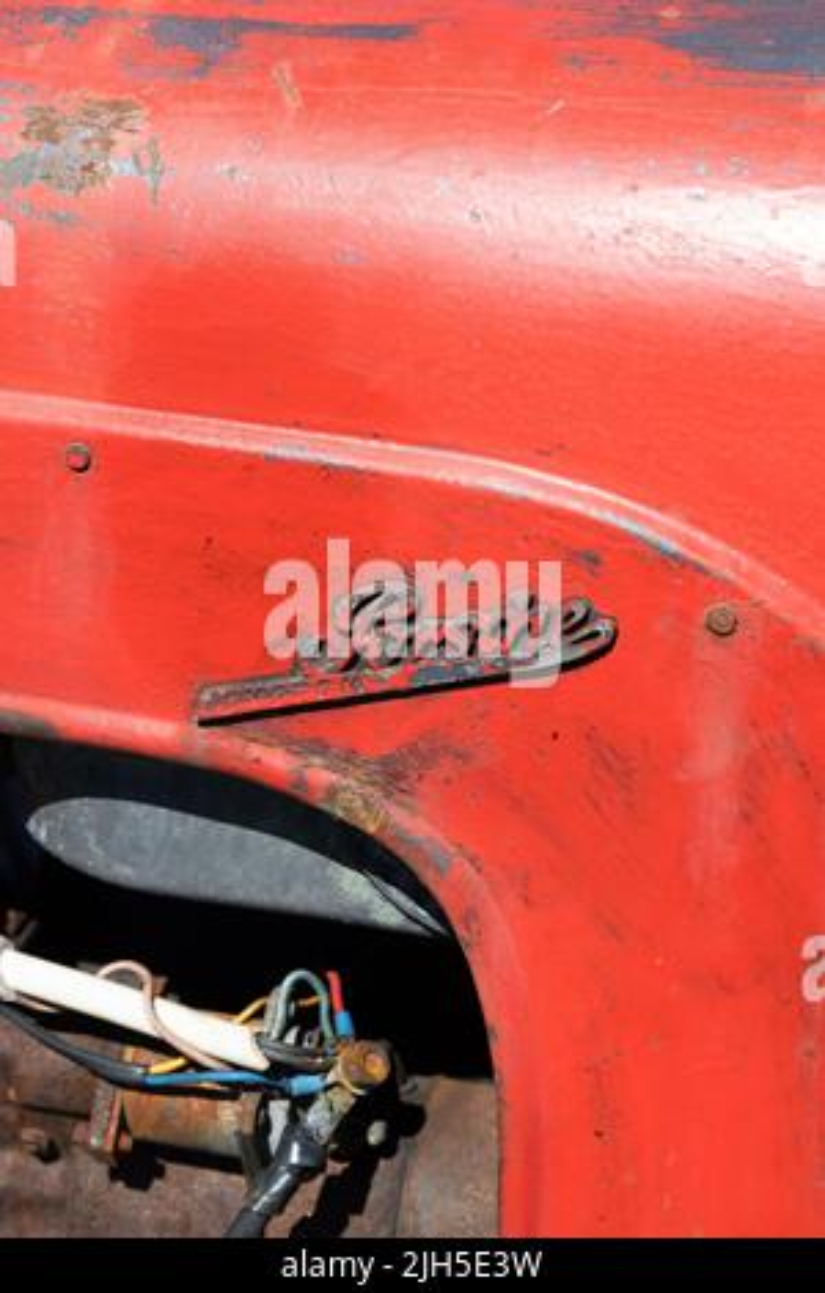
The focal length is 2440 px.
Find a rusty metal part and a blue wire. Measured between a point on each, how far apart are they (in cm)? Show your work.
Rusty metal part: at (413, 669), depth ~ 93.7 cm
Blue wire: at (213, 1077), depth ~ 107.2 cm
Offset in the image plane ~ 20.0 cm
Depth offset = 107.2 - 93.7 = 13.5 cm
Straight-line distance = sqrt(offset in the image plane**2 + depth offset**2) = sqrt(20.0**2 + 13.5**2) = 24.1 cm
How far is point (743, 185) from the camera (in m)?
0.916
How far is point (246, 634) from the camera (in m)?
0.960
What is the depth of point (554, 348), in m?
0.927
